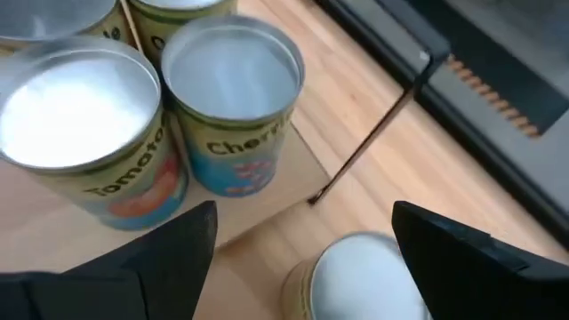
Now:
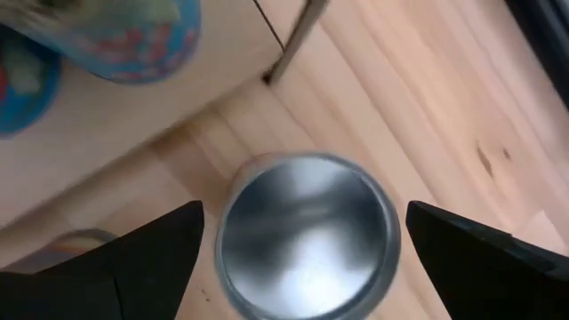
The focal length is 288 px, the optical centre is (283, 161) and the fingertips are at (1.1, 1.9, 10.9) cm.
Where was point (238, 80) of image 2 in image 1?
[299, 198]
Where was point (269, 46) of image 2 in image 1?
[317, 177]
